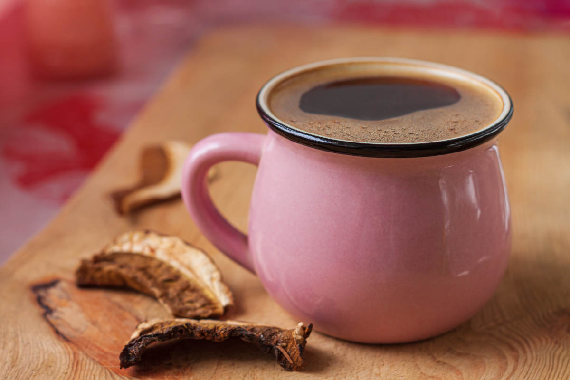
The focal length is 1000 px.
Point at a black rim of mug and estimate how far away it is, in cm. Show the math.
Location: (385, 148)
Edges: (262, 118), (501, 130)
Apparent size = √((501 − 262)² + (130 − 118)²) = 239 px
True size ≈ 7.6 cm
Distance = focal length × true size / apparent size = 1000 × 7.6 / 239 = 31.8 cm
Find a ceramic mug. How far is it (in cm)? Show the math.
Location: (366, 220)
Edges: (184, 190), (510, 242)
Apparent size = √((510 − 184)² + (242 − 190)²) = 330 px
True size ≈ 11.1 cm
Distance = focal length × true size / apparent size = 1000 × 11.1 / 330 = 33.6 cm
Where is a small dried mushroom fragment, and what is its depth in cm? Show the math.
Location: (220, 333)
Edges: (131, 337), (305, 340)
Apparent size = √((305 − 131)² + (340 − 337)²) = 174 px
True size ≈ 6.0 cm
Distance = focal length × true size / apparent size = 1000 × 6.0 / 174 = 34.5 cm
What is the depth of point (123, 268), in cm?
38.5
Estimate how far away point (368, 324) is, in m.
0.341
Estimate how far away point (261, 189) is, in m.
0.351
